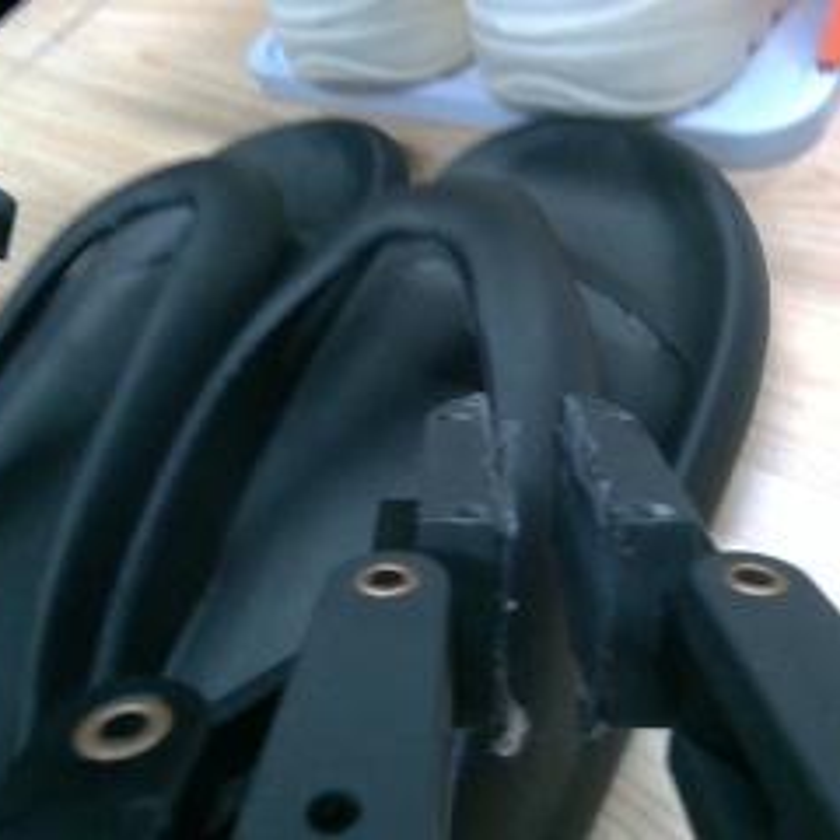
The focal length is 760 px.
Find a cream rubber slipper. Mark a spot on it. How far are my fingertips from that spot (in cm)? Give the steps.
Where the fingertips would meet: pixel (524, 463), depth ≈ 11.2 cm
Cream rubber slipper: pixel (575, 57), depth ≈ 21.2 cm
Ahead = object depth − fingertip depth = 21.2 − 11.2 = 10.0 cm
Right of the fingertips ≈ 2.2 cm
Down from the fingertips ≈ -10.8 cm
Straight-line distance = √(ahead² + right² + down²) = √(10.0² + 2.2² + (-10.8)²) = 14.9 cm
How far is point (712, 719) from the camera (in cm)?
6.6
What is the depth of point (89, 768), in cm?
5.3
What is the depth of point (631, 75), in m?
0.21
